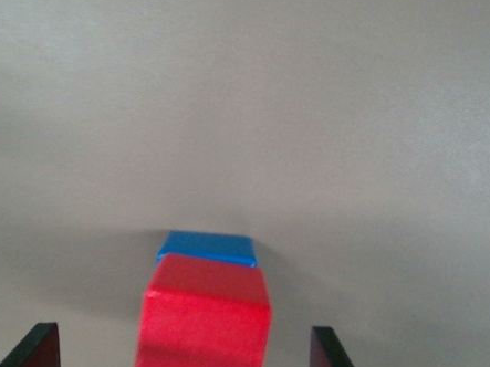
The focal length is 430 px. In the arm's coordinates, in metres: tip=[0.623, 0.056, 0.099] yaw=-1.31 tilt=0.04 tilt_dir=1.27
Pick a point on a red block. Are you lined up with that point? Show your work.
Red block: at (200, 337)
Where the gripper would land: (189, 335)
Error right in the image ≈ 0.004 m
Error up in the image ≈ -0.001 m
Image right, in the arm's axes = (cos(yaw), sin(yaw)) = (cos(-1.31), sin(-1.31)) = (0.258, -0.966)
Image up, in the arm's axes = (-sin(yaw), cos(yaw)) = (0.966, 0.258)
Move = error right × image right + error up × image up = 0.004 × (0.258, -0.966) + (-0.001) × (0.966, 0.258) = (0.000, -0.004) m
Target = tip + move = (0.623, 0.056) + (0.000, -0.004) = (0.623, 0.052) m
Length of the move = √(0.000² + (-0.004)²) = 0.004 m
Lined up (within 0.02 m)? 0.004 < 0.02, so yes
